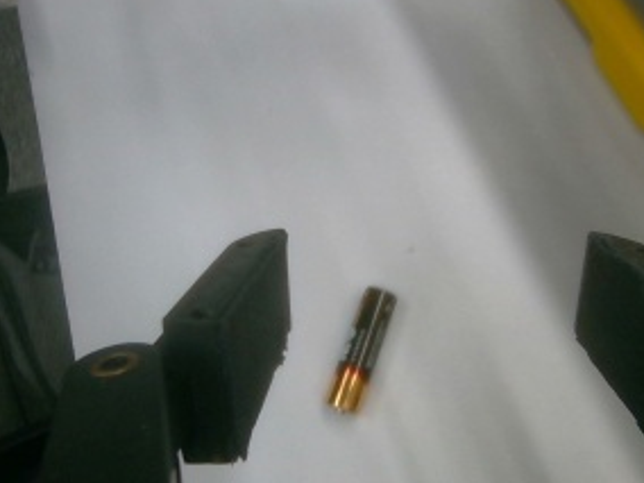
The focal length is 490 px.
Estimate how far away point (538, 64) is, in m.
0.27
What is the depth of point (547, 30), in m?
0.28
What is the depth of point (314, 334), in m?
0.20
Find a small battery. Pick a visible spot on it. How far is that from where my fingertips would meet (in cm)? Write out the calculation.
Where the fingertips would meet: at (428, 257), depth ≈ 11.2 cm
Small battery: at (363, 350), depth ≈ 18.9 cm
Forward = object depth − fingertip depth = 18.9 − 11.2 = 7.7 cm
Right of the fingertips ≈ -1.8 cm
Down from the fingertips ≈ 4.0 cm
Total distance = √(forward² + right² + down²) = √(7.7² + (-1.8)² + 4.0²) = 8.9 cm
